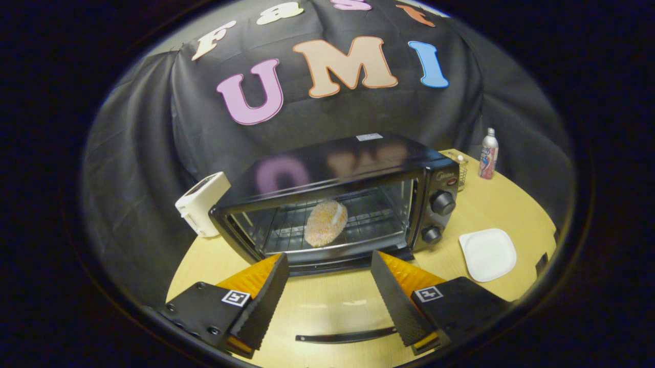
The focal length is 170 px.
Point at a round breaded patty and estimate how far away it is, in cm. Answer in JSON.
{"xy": [325, 223], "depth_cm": 23.8}
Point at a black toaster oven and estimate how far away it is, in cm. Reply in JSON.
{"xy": [358, 163], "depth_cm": 20.7}
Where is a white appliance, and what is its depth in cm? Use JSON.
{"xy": [202, 204], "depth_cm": 37.1}
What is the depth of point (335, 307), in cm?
20.4
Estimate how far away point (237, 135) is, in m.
0.59
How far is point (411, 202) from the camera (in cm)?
21.2
